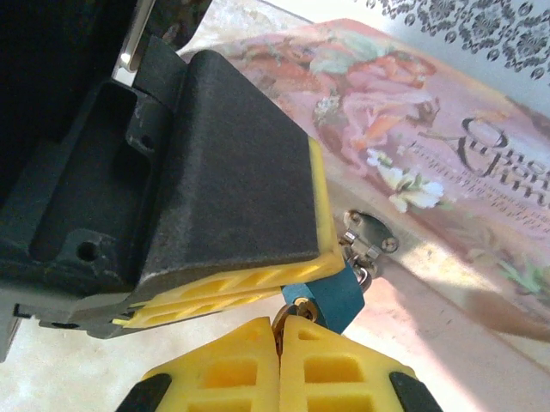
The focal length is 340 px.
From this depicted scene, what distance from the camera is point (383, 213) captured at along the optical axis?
12.3cm

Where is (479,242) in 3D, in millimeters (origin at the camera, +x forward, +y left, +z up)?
(122, -74, -12)

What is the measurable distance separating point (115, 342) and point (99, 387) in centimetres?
1.9

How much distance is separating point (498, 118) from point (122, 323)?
0.727ft

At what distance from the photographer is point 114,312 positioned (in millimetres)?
62

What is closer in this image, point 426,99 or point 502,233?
point 502,233

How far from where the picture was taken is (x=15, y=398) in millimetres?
129

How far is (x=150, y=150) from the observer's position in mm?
64

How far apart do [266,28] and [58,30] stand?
1.458ft

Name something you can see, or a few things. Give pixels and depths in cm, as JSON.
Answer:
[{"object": "padlock", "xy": [337, 296], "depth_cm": 10.0}, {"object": "pink box", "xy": [447, 146], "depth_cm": 16.4}]

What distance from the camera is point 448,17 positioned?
17.46 inches

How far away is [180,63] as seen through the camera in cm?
8.1

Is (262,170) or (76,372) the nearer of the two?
(262,170)

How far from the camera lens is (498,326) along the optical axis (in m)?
0.117

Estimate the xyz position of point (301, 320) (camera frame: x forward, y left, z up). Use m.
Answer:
(0.088, -0.007, -0.029)

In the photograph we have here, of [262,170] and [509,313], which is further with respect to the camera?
[509,313]

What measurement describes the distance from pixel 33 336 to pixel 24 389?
0.021 meters

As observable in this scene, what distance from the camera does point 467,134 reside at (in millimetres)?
176
